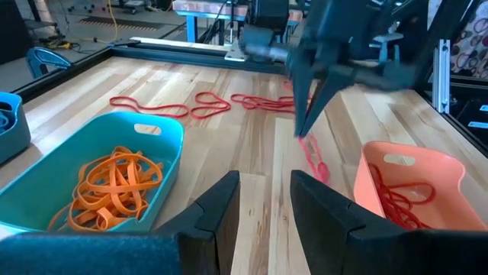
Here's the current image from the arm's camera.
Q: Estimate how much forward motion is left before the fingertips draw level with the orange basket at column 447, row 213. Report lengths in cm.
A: 11.3
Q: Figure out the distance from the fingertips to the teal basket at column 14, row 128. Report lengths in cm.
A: 32.7
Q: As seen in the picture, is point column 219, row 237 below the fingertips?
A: yes
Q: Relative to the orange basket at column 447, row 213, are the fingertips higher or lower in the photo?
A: higher
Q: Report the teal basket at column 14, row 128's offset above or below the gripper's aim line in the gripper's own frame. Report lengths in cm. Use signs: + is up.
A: -2.9
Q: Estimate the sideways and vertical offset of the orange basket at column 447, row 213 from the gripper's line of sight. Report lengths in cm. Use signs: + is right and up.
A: (19.6, -10.0)
